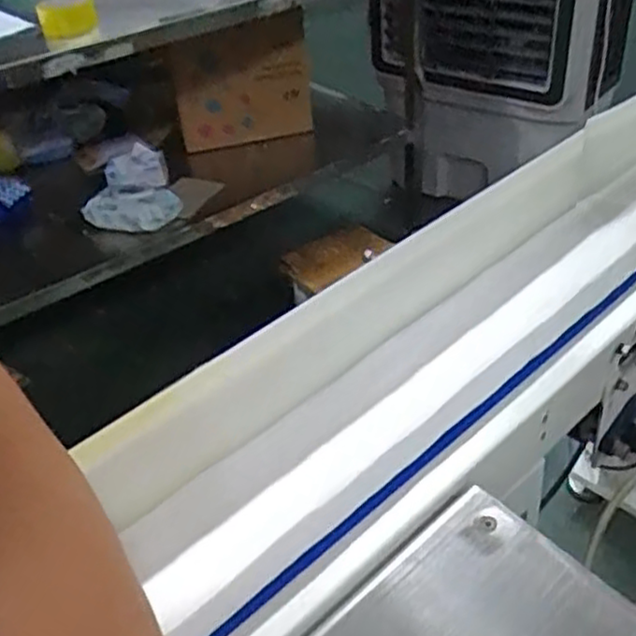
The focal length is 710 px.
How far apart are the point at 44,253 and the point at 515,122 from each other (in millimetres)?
1359

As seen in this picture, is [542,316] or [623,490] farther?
[623,490]

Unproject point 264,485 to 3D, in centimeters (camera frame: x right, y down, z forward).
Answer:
(-3.8, 11.9, 50.7)

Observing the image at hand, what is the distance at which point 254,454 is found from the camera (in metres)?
0.516

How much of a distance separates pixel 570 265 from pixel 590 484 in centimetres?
81.6

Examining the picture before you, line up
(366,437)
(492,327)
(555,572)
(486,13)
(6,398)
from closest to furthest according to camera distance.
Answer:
(6,398)
(555,572)
(366,437)
(492,327)
(486,13)

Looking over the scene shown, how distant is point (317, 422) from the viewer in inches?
21.19

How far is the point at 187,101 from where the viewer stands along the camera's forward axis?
1781mm

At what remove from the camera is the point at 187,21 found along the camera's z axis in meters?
1.274

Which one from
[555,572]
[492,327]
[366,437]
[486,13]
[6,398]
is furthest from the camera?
[486,13]

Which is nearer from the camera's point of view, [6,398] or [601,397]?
[6,398]

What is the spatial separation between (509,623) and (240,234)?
1431 millimetres

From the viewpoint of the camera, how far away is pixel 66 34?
1.287m

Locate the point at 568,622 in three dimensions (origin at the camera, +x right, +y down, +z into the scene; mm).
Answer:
(157, 191, 445)

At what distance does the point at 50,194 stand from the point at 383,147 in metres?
0.913

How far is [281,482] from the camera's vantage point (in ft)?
1.672

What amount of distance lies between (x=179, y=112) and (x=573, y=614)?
161.4cm

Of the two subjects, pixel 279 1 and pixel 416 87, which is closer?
pixel 279 1

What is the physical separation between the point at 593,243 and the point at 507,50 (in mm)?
1412

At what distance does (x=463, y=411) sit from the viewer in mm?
554

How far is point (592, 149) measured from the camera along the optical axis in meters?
0.734

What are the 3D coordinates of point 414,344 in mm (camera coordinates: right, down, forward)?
(81, 22, 597)

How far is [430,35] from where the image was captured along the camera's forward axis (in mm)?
2001
